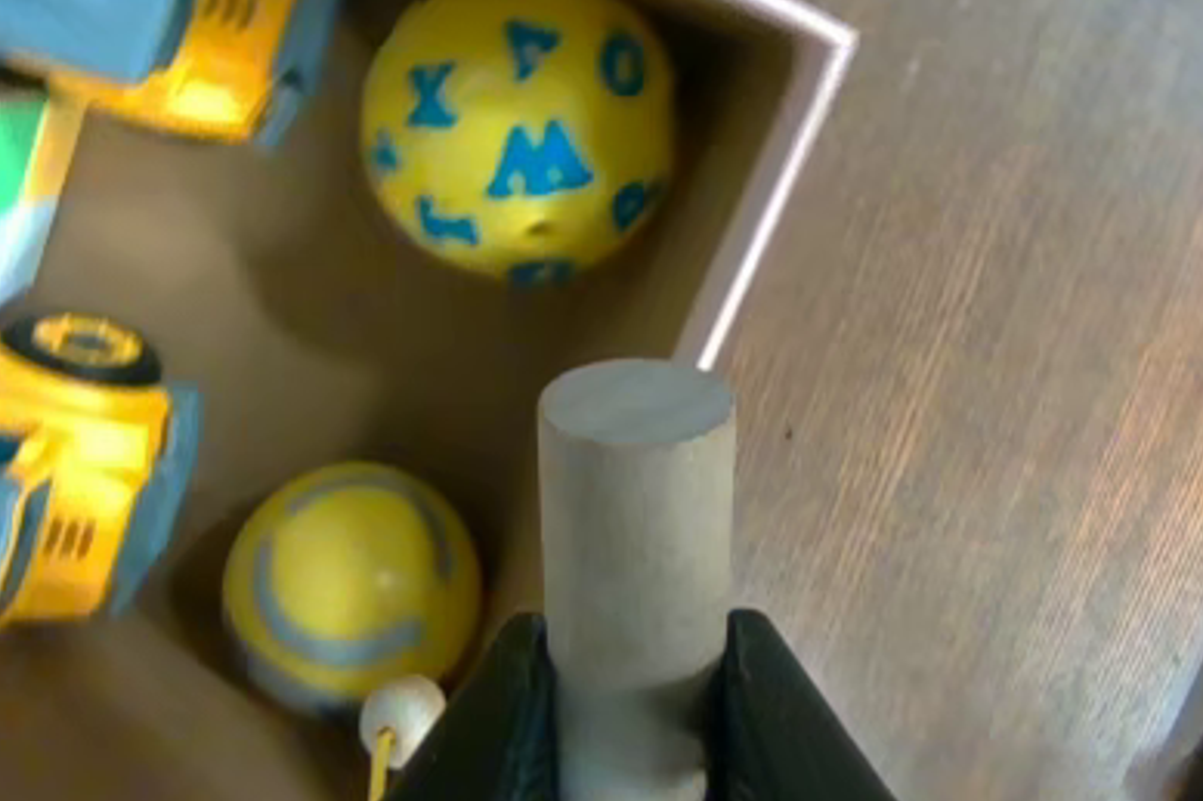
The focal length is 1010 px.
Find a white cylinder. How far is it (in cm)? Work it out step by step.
Pixel: (632, 412)
Edges: (545, 612), (728, 612)
Apparent span = 728 - 545 = 183 px
Real span: about 1.5 cm
Depth = focal length * real span / apparent span = 1010 * 1.5 / 183 = 8.3 cm
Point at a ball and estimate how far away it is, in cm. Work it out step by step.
Pixel: (514, 94)
Edges: (363, 125), (672, 125)
Apparent span = 672 - 363 = 309 px
Real span: about 5.8 cm
Depth = focal length * real span / apparent span = 1010 * 5.8 / 309 = 19.0 cm
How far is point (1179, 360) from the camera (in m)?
0.29
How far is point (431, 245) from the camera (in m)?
0.19
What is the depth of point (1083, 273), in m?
0.28
